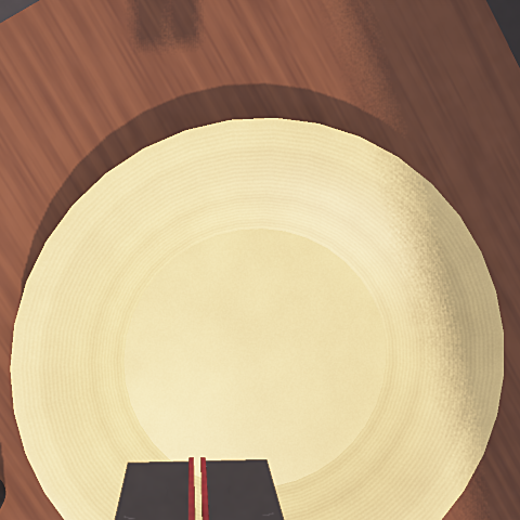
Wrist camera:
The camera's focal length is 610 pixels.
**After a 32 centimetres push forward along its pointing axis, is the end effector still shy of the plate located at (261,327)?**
no

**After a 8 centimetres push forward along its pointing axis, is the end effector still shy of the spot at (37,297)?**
yes

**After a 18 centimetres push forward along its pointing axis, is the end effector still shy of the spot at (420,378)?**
no

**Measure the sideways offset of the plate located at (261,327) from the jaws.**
right by 2.5 centimetres

